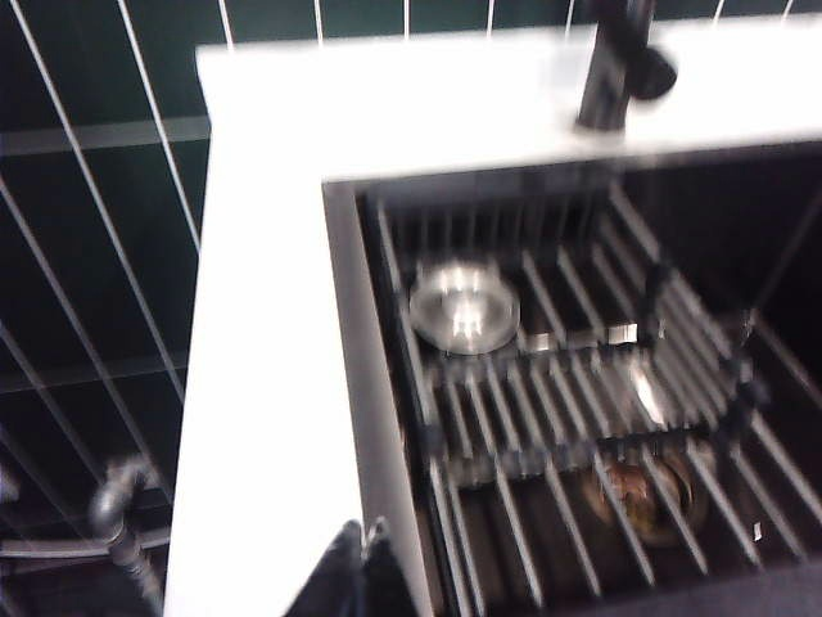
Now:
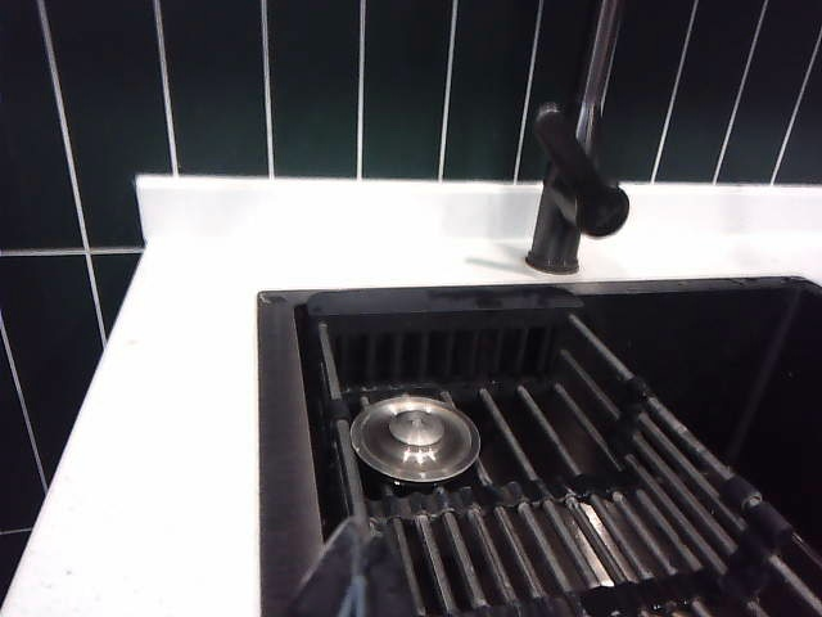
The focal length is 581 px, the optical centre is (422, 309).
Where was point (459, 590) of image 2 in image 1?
[498, 437]
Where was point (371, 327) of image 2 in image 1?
[424, 211]
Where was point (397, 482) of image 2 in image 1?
[449, 354]
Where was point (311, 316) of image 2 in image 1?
[370, 206]
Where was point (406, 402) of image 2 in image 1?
[456, 280]
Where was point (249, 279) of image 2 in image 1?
[309, 161]
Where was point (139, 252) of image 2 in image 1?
[203, 129]
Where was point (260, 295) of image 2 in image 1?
[324, 186]
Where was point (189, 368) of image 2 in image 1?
[272, 262]
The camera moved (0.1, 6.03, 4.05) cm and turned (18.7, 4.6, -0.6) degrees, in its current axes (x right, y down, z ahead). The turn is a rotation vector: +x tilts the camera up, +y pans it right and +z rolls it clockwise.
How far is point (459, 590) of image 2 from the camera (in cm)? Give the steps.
Match in image 1: (498, 437)
Lens distortion: small
Without the rotation = (498, 437) rotated by (-18.7, -4.6, 0.6) degrees = (455, 659)
Disparity in y = 659 - 590 = 69 px
Pixels from centre = 659 - 309 = 350 px
Depth = (focal length * move down - pixels from centre * move ahead) / disparity = (581 * 6.03 - 350 * 4.05) / 69 = (3503.43 - 1417.5) / 69 = 2085.93 / 69 = 30.2 cm
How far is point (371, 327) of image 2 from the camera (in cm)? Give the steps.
Match in image 1: (424, 211)
Lens distortion: small
Without the rotation = (424, 211) rotated by (-18.7, -4.6, 0.6) degrees = (377, 402)
Disparity in y = 402 - 327 = 75 px
Pixels from centre = 402 - 309 = 93 px
Depth = (focal length * move down - pixels from centre * move ahead) / disparity = (581 * 6.03 - 93 * 4.05) / 75 = (3503.43 - 376.65) / 75 = 3126.78 / 75 = 41.7 cm
